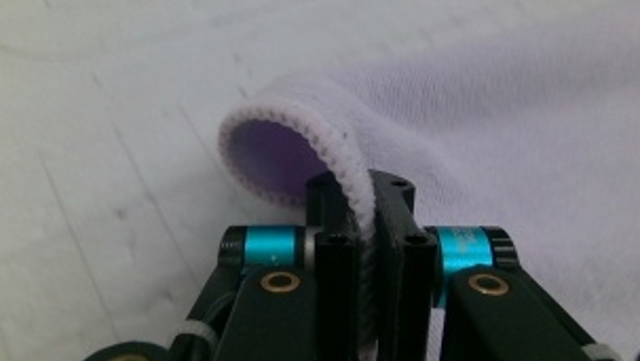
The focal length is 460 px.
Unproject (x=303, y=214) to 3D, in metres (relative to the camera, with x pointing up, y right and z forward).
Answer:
(-0.008, -0.004, 0.107)

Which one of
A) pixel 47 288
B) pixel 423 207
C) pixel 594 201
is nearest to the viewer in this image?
pixel 47 288

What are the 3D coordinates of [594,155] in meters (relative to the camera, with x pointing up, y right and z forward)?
(0.009, 0.096, 0.161)

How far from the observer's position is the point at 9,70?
13.1cm

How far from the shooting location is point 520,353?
0.057 meters

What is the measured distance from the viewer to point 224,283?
0.077 meters

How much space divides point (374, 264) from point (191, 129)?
7.3 centimetres

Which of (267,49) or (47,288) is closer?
(47,288)

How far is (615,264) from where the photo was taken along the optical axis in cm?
13.6

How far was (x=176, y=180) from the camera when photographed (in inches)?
4.82

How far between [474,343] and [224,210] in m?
0.067

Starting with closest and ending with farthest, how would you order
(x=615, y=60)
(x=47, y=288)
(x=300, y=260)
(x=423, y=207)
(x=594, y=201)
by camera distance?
1. (x=300, y=260)
2. (x=47, y=288)
3. (x=423, y=207)
4. (x=594, y=201)
5. (x=615, y=60)

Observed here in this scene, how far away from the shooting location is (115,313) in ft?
0.330

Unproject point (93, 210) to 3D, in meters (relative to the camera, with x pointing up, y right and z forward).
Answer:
(-0.007, -0.057, 0.113)

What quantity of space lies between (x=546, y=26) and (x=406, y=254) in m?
0.160

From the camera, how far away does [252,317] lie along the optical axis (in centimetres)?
6.3

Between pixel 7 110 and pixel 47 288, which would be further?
pixel 7 110

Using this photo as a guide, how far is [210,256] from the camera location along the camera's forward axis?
0.369ft

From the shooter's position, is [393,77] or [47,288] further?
[393,77]

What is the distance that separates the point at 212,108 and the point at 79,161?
4.0 centimetres

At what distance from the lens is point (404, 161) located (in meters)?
0.129

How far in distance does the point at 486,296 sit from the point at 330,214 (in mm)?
33

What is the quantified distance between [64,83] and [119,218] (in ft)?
0.162
